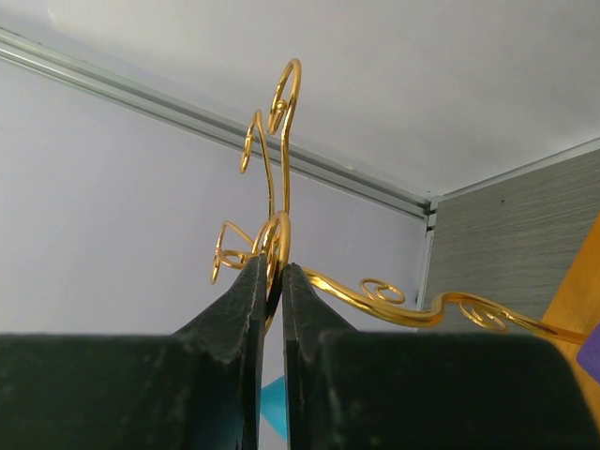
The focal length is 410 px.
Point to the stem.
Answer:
[277, 246]

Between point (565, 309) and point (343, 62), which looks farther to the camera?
point (343, 62)

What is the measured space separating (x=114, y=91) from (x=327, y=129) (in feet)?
0.988

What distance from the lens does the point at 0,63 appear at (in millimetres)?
518

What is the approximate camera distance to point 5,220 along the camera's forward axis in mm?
491

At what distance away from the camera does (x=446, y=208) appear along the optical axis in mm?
635

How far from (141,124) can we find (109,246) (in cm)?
18.1

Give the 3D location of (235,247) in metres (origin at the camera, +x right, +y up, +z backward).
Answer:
(-0.095, -0.033, -0.596)

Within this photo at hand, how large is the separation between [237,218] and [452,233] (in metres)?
0.317

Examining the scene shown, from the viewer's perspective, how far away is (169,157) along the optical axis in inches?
22.95

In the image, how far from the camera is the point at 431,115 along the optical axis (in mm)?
483

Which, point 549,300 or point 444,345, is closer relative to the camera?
point 444,345

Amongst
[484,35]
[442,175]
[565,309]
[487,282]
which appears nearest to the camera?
[484,35]

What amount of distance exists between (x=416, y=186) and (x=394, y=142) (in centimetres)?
13.1

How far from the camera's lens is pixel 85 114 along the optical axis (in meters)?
0.549

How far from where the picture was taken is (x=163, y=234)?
561 mm

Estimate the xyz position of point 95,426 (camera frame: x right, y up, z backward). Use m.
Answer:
(-0.015, -0.015, -0.029)

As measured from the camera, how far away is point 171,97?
1.864 ft
